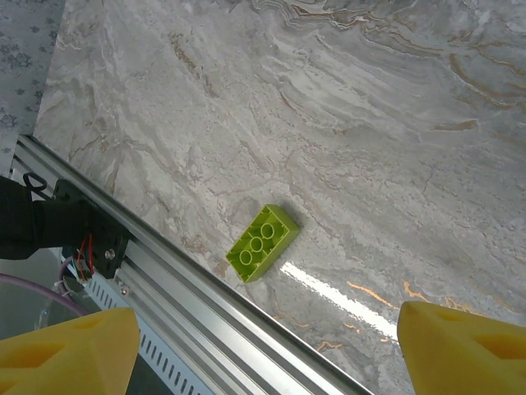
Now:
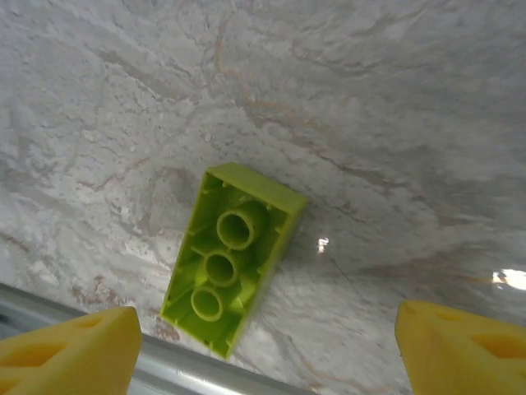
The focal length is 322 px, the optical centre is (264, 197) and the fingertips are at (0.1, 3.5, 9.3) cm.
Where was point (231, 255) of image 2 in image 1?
[262, 240]
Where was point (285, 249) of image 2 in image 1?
[284, 247]
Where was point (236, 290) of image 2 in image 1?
[259, 255]
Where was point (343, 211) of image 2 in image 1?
[313, 240]
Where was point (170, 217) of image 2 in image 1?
[243, 219]
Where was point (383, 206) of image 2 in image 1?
[328, 243]
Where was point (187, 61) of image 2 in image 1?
[274, 158]
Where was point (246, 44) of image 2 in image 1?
[298, 162]
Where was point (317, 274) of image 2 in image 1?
[294, 264]
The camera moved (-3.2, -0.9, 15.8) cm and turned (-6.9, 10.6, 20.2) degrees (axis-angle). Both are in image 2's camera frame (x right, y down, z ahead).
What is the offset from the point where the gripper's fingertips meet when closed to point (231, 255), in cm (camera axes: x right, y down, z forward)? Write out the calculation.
In image 1: (262, 240)
Lens distortion: small
Corrected for the turn = (262, 240) rotated by (6.9, -10.6, -20.2) degrees = (212, 211)
Disparity in y = 211 - 255 = -44 px
Pixels from centre = 211 - 197 = 14 px
Depth = (focal length * move down - pixels from centre * move ahead) / disparity = (322 * (-0.9) - 14 * 15.8) / (-44) = (-289.8 - 221.2) / (-44) = -511 / (-44) = 11.6 cm
Right of the camera = (x - centre x) * depth / focal length = (231 - 264) * 11.6 / 322 = -1.2 cm
Down from the camera = (y - centre y) * depth / focal length = (255 - 197) * 11.6 / 322 = 2.1 cm
From the fingertips = (right, down, depth) - fingertips = (-1.2, 2.1, 11.6) - (0.1, 3.5, 9.3) = (-1.3, -1.4, 2.3) cm
Is that point where the fingertips would close? no
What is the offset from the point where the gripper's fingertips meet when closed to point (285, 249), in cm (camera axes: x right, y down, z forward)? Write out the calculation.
In image 1: (284, 247)
Lens distortion: small
Corrected for the turn = (284, 247) rotated by (6.9, -10.6, -20.2) degrees = (235, 209)
Disparity in x = 235 - 285 = -50 px
Pixels from centre = 235 - 264 = -29 px
Depth = (focal length * move right - pixels from centre * move ahead) / disparity = (322 * (-3.2) - (-29) * 15.8) / (-50) = (-1030.4 - (-458.2)) / (-50) = -572.2 / (-50) = 11.4 cm
Right of the camera = (x - centre x) * depth / focal length = (285 - 264) * 11.4 / 322 = 0.7 cm
Down from the camera = (y - centre y) * depth / focal length = (249 - 197) * 11.4 / 322 = 1.8 cm
From the fingertips = (right, down, depth) - fingertips = (0.7, 1.8, 11.4) - (0.1, 3.5, 9.3) = (0.6, -1.7, 2.1) cm
Is that point where the fingertips would close? no
